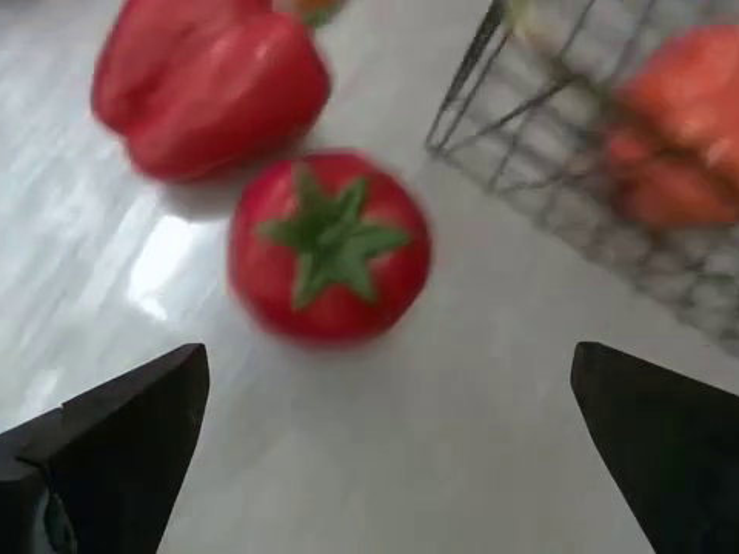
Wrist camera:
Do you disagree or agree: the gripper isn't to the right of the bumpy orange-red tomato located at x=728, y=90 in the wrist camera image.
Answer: agree
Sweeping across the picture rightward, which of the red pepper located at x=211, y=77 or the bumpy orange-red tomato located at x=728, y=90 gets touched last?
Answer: the bumpy orange-red tomato
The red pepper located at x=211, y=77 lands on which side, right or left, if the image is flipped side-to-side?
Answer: right
